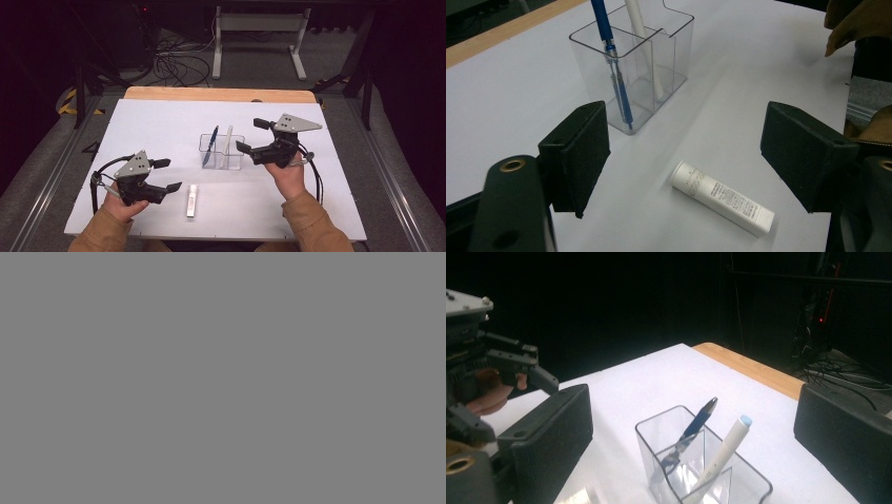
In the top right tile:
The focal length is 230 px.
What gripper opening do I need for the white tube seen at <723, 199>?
Approximately 2.3 cm.
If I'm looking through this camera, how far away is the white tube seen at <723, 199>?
Approximately 19.0 cm.
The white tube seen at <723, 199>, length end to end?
Approximately 8.9 cm.
